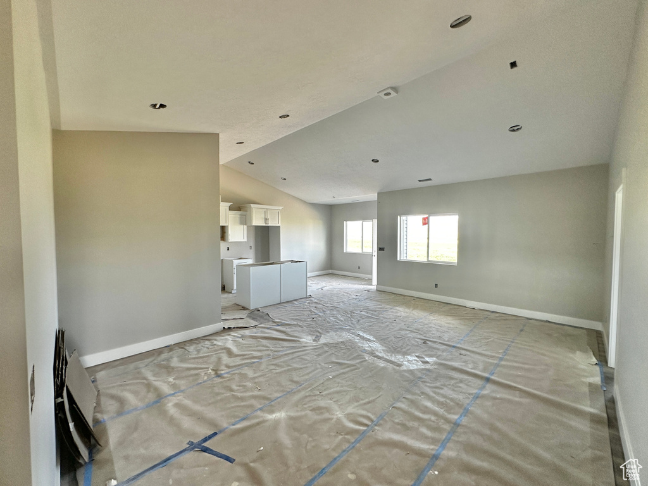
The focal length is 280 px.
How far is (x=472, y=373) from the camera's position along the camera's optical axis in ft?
10.1

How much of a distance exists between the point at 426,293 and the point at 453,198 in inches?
88.3

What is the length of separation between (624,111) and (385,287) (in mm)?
5464

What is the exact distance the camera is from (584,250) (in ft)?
14.7

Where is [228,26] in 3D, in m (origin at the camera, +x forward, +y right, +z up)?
(1.76, -0.61, 1.37)

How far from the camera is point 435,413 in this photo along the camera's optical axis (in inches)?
95.2

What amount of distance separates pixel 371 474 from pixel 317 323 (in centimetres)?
300

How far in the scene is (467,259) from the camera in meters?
5.83

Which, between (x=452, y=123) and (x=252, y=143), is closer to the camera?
(x=452, y=123)

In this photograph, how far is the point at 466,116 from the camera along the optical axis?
11.9 feet

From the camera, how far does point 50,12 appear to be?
1483 millimetres

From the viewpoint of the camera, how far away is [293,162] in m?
6.36

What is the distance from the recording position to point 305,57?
7.38 feet

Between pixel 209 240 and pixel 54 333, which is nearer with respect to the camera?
pixel 54 333

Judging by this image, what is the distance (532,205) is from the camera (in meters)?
4.95

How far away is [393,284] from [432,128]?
4213 mm

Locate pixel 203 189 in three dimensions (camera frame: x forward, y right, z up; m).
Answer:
(4.00, -1.74, 0.77)

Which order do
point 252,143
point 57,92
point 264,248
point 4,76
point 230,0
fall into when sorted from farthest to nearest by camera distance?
point 264,248
point 252,143
point 57,92
point 230,0
point 4,76

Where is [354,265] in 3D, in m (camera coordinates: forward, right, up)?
(9.80, 1.06, -0.79)

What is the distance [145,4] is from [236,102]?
1.49m

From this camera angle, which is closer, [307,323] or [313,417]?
[313,417]

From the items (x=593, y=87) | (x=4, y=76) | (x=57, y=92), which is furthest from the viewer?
(x=593, y=87)

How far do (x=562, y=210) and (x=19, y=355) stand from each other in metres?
6.29
